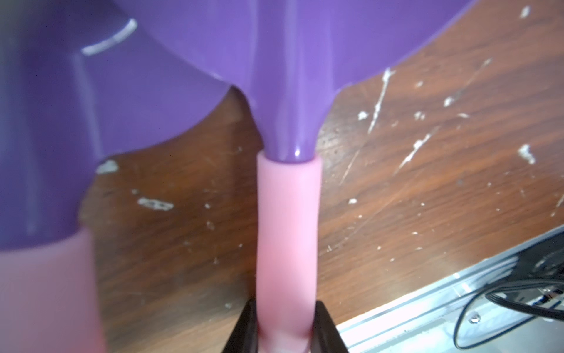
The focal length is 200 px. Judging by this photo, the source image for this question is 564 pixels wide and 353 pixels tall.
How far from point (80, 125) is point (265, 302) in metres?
0.076

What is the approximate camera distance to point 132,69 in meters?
0.051

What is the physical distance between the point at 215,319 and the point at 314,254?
0.208 ft

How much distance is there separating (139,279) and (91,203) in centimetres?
3.3

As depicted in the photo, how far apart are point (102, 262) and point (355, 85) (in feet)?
0.333

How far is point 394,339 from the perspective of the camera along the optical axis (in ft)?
0.544

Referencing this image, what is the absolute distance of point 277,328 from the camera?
74 millimetres

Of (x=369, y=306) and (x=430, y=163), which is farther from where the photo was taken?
(x=369, y=306)

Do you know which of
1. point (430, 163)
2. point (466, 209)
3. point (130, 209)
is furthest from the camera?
point (466, 209)

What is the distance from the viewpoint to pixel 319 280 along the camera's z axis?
10.2 centimetres

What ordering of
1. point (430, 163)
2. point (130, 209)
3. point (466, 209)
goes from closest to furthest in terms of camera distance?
1. point (130, 209)
2. point (430, 163)
3. point (466, 209)

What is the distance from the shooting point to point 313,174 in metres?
0.063

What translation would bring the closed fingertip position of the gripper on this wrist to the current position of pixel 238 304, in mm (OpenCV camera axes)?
(-21, 4, 1)

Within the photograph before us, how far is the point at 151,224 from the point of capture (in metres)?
0.066

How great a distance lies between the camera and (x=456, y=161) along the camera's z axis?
89 millimetres

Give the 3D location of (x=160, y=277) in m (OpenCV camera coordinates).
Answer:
(-0.047, 0.034, 0.077)

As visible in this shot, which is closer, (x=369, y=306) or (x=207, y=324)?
(x=207, y=324)

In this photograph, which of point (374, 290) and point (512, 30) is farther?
point (374, 290)

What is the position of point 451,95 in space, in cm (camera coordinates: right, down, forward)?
(6.3, -3.1, 7.3)

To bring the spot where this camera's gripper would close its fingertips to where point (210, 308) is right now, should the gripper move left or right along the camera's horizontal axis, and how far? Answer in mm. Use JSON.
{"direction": "left", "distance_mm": 33}

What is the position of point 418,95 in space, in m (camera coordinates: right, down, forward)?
(0.048, -0.030, 0.070)

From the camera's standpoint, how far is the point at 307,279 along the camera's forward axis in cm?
7.1

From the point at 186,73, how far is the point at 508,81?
11.6 centimetres

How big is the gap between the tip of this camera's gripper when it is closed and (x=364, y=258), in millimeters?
46

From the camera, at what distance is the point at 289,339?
74mm

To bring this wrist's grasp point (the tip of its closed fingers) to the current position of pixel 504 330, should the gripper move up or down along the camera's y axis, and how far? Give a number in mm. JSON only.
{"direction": "down", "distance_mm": 100}

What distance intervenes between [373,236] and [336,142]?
0.054m
